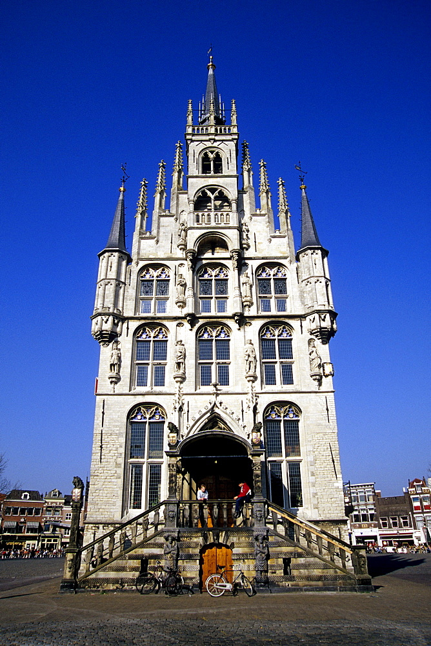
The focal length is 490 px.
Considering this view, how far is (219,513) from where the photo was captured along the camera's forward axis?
71.4ft

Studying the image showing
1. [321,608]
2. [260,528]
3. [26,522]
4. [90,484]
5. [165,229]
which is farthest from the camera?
[26,522]

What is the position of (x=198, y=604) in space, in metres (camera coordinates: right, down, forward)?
(-0.48, 7.96, 13.87)

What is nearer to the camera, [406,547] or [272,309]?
[272,309]

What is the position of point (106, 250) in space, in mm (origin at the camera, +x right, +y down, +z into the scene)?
(-6166, -4080, 27750)

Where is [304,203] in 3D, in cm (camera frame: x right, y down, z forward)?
(544, -733, 2998)

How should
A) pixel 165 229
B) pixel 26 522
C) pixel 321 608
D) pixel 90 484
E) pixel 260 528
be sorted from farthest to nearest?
pixel 26 522 → pixel 165 229 → pixel 90 484 → pixel 260 528 → pixel 321 608

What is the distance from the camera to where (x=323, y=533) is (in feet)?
64.7

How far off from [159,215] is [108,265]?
457cm

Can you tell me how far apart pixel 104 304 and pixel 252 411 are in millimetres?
9733

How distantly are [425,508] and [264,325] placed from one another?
62167 mm

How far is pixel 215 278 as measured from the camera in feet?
92.0

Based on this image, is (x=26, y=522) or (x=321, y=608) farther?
(x=26, y=522)

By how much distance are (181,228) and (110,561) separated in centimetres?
1803

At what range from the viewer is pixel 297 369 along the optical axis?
25422 mm

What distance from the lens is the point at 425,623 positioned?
1092 cm

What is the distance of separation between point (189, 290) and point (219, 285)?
6.55ft

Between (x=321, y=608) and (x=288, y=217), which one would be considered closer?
(x=321, y=608)

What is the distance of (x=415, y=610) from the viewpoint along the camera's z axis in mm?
12797

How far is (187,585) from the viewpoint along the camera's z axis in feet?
53.7

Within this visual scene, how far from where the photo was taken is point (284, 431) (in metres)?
24.3

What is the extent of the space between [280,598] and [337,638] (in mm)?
6034

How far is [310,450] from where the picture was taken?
23.6 m
